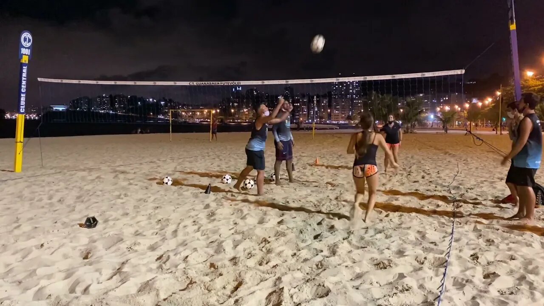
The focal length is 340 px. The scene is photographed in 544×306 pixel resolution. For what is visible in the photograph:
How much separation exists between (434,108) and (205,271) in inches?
3133

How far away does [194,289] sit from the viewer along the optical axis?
8.34 ft

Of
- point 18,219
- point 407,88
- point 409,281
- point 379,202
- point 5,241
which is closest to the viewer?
point 409,281

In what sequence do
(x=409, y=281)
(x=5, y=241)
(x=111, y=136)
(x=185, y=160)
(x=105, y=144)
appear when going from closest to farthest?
(x=409, y=281)
(x=5, y=241)
(x=185, y=160)
(x=105, y=144)
(x=111, y=136)

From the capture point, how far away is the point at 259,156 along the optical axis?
199 inches

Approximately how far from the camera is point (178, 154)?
11.3m

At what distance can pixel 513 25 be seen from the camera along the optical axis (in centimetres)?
495

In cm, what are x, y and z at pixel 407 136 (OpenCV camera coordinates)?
(950, -117, 2395)

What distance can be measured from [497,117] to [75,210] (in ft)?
135

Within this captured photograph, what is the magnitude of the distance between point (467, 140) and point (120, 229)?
1920 centimetres

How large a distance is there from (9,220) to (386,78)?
52.9 ft

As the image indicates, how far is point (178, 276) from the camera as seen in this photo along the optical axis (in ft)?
8.96

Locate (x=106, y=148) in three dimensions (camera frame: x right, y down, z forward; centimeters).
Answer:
(-657, -18, 1356)

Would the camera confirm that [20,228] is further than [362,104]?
No

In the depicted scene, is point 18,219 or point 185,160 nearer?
point 18,219

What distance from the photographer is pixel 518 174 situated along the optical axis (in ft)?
12.4

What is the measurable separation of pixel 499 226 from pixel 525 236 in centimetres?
33

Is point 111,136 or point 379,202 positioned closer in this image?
point 379,202

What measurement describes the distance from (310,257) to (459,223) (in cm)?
207

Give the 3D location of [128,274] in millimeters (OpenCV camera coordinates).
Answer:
(-1164, 986, 2771)

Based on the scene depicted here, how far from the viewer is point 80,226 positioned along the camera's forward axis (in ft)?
12.9

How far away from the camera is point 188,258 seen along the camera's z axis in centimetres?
308

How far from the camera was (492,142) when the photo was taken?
17.0m
